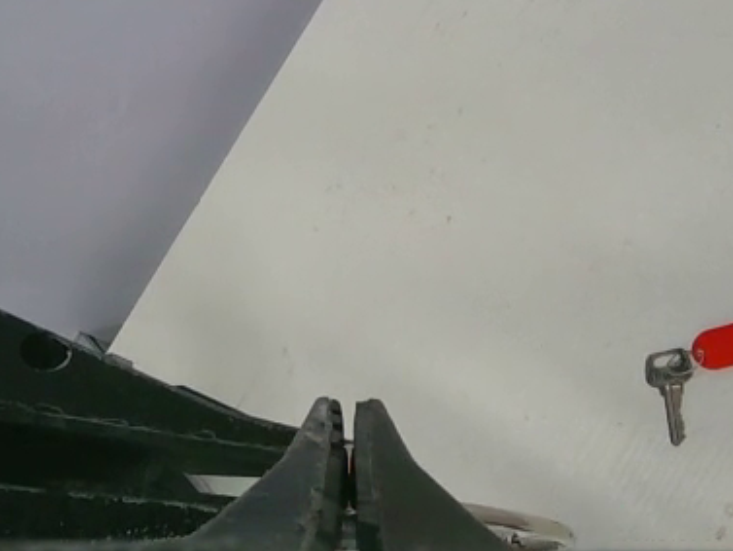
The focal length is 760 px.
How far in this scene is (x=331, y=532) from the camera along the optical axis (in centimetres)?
8.7

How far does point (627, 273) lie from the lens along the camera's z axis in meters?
0.45

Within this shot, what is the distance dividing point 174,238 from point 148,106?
146 millimetres

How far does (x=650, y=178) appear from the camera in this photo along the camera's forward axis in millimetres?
466

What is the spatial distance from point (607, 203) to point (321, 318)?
22.9cm

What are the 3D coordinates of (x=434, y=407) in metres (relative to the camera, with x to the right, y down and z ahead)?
(0.044, 0.087, 0.491)

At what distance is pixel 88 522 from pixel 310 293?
18.39 inches

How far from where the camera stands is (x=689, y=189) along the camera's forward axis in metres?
0.45

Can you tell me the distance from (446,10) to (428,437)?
14.24 inches

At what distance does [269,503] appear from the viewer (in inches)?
3.54

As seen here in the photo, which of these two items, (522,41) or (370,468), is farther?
(522,41)

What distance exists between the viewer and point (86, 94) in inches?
28.23

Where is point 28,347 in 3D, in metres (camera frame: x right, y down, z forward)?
(-0.066, 0.014, 0.147)

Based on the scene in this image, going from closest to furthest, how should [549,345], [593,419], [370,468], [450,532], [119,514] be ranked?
[450,532], [370,468], [119,514], [593,419], [549,345]

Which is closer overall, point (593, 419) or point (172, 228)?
point (593, 419)

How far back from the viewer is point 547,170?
20.26 inches

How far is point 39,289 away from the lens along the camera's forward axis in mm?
757

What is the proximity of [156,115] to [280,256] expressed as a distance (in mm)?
233

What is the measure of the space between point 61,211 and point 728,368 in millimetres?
610

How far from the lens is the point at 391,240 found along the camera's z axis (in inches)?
22.67

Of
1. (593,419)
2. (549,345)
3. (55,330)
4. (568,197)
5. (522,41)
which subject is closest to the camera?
(593,419)

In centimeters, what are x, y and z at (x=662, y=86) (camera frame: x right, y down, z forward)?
(18.7, -11.9, 48.7)

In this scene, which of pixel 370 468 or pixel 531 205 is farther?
pixel 531 205
